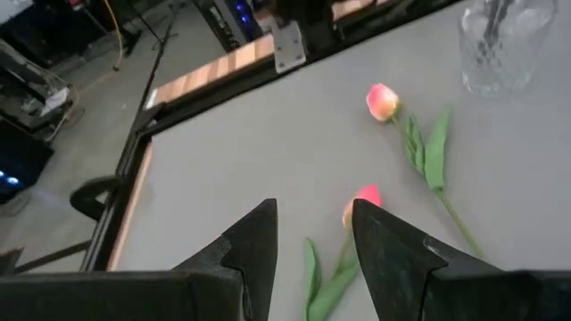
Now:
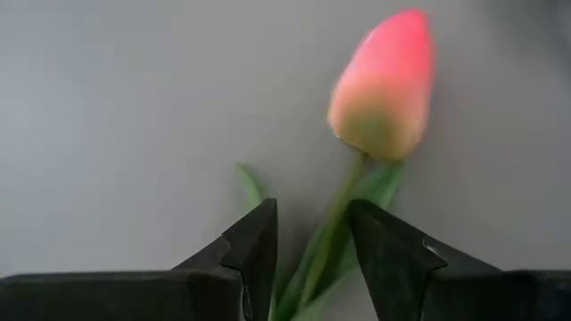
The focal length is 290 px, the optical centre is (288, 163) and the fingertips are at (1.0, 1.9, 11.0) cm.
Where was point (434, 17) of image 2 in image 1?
[380, 186]
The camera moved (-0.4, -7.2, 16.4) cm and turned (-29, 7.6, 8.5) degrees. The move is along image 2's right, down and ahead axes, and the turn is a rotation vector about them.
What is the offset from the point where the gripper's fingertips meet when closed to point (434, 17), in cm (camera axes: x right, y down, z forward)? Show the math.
Match in image 1: (380, 186)
Lens distortion: small
Corrected for the turn = (380, 186) rotated by (29, -7.6, -8.5) degrees = (337, 21)
Disparity in x = 337 - 434 = -97 px
Pixels from centre = 337 - 288 = 49 px
Depth = (focal length * move right - pixels from centre * move ahead) / disparity = (290 * (-0.4) - 49 * 16.4) / (-97) = (-116 - 803.6) / (-97) = -919.6 / (-97) = 9.5 cm
Right of the camera = (x - centre x) * depth / focal length = (434 - 288) * 9.5 / 290 = 4.8 cm
Down from the camera = (y - centre y) * depth / focal length = (17 - 163) * 9.5 / 290 = -4.8 cm
From the fingertips = (right, down, depth) - fingertips = (4.8, -4.8, 9.5) - (1.0, 1.9, 11.0) = (3.8, -6.7, -1.5) cm
Would closing now pinch that exact spot? no
